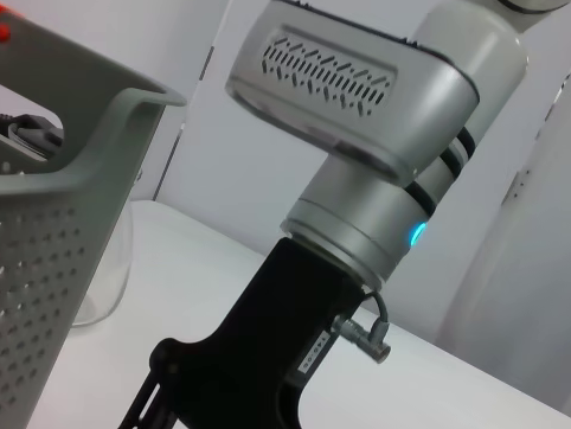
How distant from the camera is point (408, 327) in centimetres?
88.8

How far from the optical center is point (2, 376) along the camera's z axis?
0.967 ft

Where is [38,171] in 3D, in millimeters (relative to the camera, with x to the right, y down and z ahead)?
(-129, -23, 379)

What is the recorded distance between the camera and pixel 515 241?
2.855 ft

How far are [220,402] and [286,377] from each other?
1.17 inches

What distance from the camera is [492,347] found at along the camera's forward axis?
0.902m

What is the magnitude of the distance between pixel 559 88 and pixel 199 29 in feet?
1.351

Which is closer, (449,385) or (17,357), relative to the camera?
(17,357)

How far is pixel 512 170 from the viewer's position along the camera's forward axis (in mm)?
838

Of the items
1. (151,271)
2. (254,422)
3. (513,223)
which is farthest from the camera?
(513,223)

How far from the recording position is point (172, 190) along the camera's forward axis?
35.96 inches

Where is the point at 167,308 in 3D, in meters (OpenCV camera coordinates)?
(-0.098, 0.079, 0.602)

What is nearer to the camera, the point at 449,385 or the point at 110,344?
the point at 110,344

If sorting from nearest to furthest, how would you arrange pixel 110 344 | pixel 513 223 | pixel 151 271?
1. pixel 110 344
2. pixel 151 271
3. pixel 513 223

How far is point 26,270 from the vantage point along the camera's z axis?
27.5 cm

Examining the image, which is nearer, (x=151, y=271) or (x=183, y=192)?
(x=151, y=271)

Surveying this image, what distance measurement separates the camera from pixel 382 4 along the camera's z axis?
82.6cm

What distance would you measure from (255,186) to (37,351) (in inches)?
23.21

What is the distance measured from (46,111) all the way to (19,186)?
0.443 m

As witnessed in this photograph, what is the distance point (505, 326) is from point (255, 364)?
662mm

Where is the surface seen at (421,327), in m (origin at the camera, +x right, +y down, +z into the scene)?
(0.167, 0.139, 0.886)

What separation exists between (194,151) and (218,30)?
0.487 ft

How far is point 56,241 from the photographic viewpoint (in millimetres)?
285
